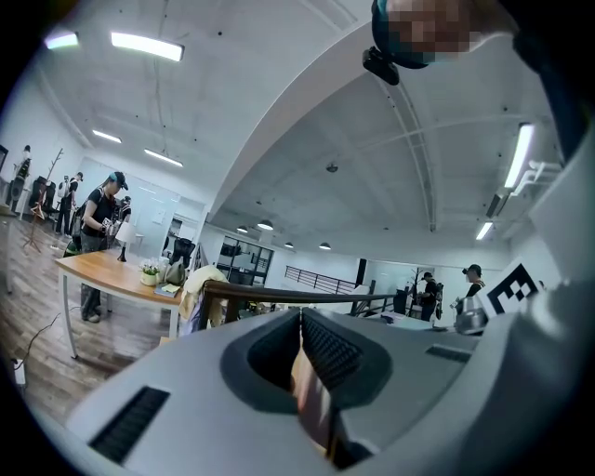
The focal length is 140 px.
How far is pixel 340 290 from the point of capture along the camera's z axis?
515.7 centimetres

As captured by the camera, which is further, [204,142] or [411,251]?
[411,251]

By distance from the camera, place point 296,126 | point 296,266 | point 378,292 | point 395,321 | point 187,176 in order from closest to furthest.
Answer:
point 395,321, point 296,126, point 187,176, point 378,292, point 296,266

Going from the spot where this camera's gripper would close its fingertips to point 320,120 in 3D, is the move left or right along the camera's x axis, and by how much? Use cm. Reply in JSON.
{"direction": "right", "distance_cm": 35.5}

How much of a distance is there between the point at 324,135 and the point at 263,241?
14.970 ft

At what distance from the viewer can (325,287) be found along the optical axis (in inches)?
211.08

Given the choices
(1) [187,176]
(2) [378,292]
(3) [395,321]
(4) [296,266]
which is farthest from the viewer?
(4) [296,266]

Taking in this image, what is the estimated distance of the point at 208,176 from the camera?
403.7 centimetres

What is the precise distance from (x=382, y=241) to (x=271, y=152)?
4.80m

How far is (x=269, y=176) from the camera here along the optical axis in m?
3.50

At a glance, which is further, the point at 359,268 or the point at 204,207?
the point at 359,268

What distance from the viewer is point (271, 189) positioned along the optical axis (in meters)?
4.08

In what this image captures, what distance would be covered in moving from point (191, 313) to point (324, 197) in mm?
3938

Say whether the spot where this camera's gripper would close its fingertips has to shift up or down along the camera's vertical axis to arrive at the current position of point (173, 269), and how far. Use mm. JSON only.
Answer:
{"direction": "down", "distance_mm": 193}

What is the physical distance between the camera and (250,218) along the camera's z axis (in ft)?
19.53

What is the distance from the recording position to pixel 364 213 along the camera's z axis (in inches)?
164.41

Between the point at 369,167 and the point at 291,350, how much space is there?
10.391ft

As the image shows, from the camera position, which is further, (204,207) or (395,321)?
(204,207)

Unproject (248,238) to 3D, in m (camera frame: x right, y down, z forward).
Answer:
(-2.108, 0.003, 5.891)

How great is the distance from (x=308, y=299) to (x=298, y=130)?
256.8cm

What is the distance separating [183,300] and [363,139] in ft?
9.58

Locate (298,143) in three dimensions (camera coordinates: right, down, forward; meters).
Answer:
(0.034, -1.801, 2.352)

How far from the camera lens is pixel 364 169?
2.54m

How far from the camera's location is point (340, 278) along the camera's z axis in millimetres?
5235

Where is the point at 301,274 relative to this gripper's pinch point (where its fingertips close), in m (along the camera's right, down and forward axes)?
(0.186, 1.497, 5.711)

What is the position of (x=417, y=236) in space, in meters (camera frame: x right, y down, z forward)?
(4.174, -0.062, 3.951)

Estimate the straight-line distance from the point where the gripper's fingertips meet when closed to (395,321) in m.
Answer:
1.88
